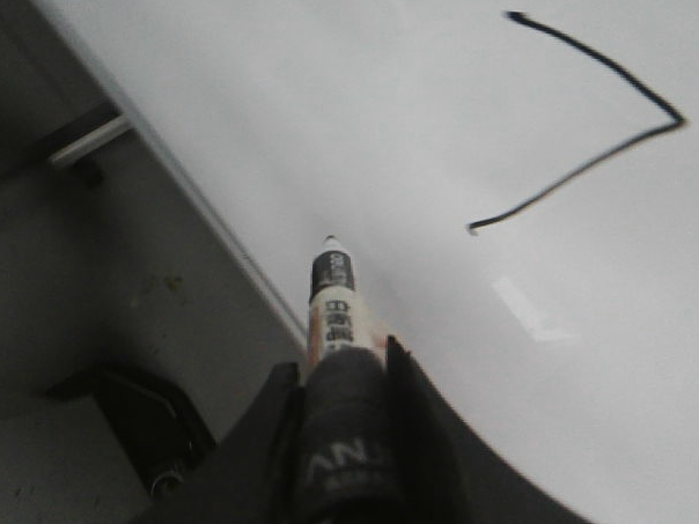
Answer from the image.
Operator: Guess how far the spot at (x=152, y=457) is from the lens. [m] No need to be exact. Tell me briefly.
Robot: Its depth is about 0.97 m.
Operator: How far is the spot at (x=362, y=46) from me, looking through this camera? [m] No need to be exact. Tell me briefly.
Robot: I'd estimate 0.30 m.
Operator: The spot at (x=181, y=287) and the spot at (x=60, y=449): which of them is farther from the lens? Tell me briefly.
Robot: The spot at (x=181, y=287) lies farther out.
Operator: Calculate the distance from the spot at (x=181, y=287) to the spot at (x=362, y=46). [m] No need to be exact. Tell me briefly.
Robot: Best guess: 0.93 m.
Operator: What distance is the spot at (x=545, y=333) from the camera at? [m] No need to be exact. Tell me briefly.
Robot: I'd estimate 0.28 m.
Operator: The spot at (x=375, y=264) nearer to the lens than the spot at (x=73, y=204)? Answer yes or no.
Robot: Yes.
